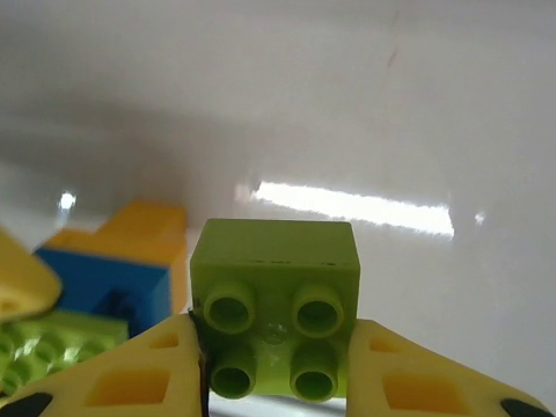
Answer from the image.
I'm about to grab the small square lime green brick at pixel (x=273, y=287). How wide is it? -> 3.1 centimetres
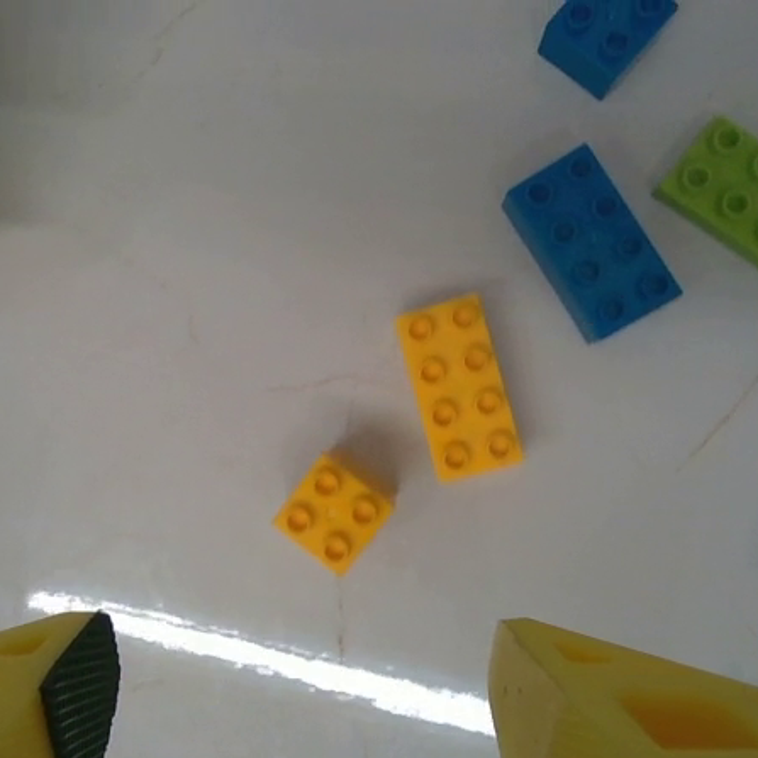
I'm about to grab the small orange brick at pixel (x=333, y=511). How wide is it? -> 3.0 centimetres
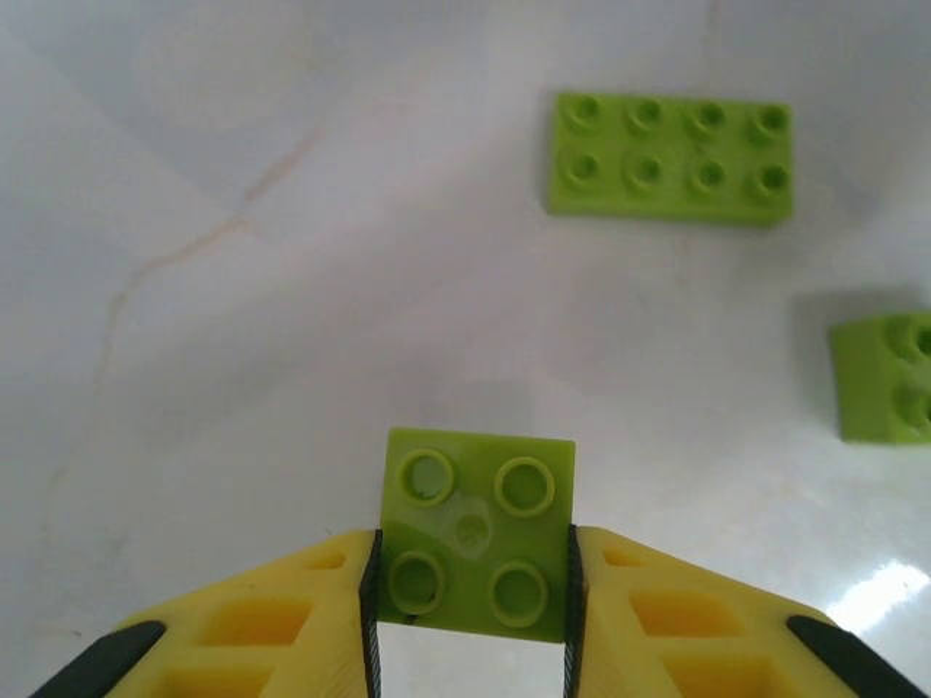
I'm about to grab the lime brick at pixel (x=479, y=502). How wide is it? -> 3.0 centimetres
